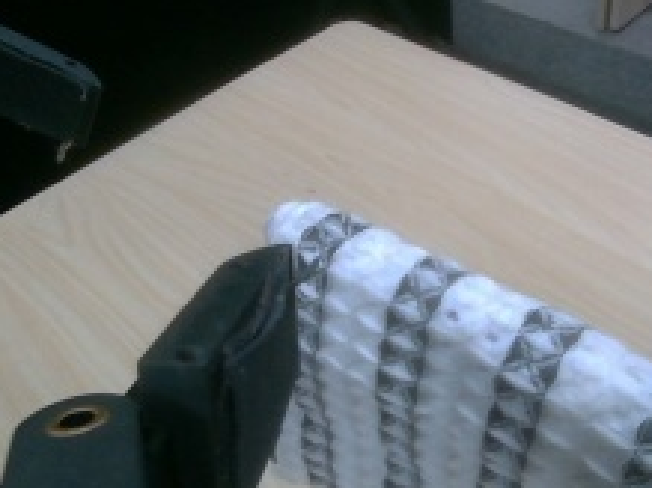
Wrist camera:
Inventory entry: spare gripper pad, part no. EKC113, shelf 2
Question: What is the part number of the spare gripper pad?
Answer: The part number is EKC113.

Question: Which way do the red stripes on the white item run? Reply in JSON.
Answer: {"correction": "The stripes are grey, not red", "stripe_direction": "roughly up and down in the photo"}

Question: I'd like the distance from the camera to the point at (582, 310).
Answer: 378 mm.

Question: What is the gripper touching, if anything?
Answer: A white, textured item with stripes

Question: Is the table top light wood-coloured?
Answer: Yes, the table top has a light wood-grain look.

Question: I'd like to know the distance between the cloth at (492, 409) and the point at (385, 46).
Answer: 530 mm.

